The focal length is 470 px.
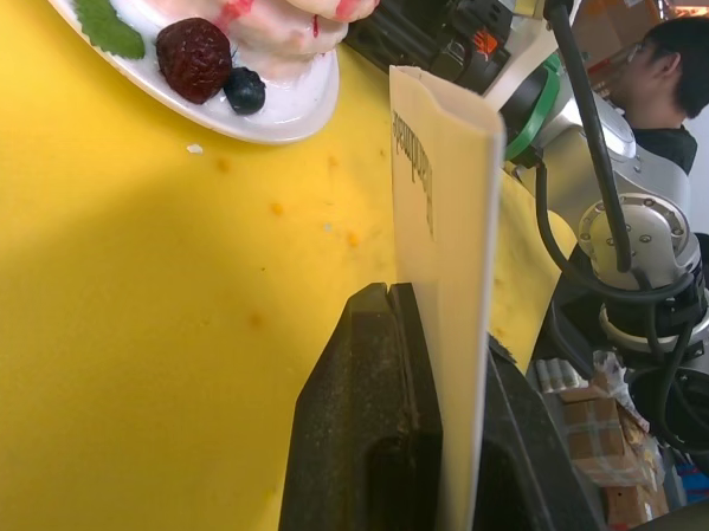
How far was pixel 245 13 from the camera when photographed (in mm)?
117

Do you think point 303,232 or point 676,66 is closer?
point 303,232

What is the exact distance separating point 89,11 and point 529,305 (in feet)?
0.804

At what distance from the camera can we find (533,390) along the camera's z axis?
6.6 centimetres

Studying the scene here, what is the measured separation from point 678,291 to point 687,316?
0.025 m

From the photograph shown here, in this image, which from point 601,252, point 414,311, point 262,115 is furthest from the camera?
point 601,252

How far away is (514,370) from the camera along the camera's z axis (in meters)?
0.068

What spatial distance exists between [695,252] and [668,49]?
1.010 meters

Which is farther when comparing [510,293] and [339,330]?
[510,293]

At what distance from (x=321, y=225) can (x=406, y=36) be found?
0.099 m

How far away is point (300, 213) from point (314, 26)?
56 mm

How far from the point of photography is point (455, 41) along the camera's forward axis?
19.6cm

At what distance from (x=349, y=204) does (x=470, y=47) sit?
0.090 m

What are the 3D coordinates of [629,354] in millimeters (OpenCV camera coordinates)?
(167, 54, 278)

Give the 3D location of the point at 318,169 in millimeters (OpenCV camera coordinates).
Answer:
(-13, -34, 168)

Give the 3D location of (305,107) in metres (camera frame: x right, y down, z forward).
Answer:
(-0.016, -0.053, 0.156)

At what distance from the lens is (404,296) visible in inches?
3.17

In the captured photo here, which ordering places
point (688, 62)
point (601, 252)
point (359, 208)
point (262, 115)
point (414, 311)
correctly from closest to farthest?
point (414, 311), point (262, 115), point (359, 208), point (601, 252), point (688, 62)

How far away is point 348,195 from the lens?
175 mm

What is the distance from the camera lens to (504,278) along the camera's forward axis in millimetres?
255

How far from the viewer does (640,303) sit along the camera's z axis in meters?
0.248

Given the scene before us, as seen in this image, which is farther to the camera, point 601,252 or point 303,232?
point 601,252

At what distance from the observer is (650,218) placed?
0.221 m
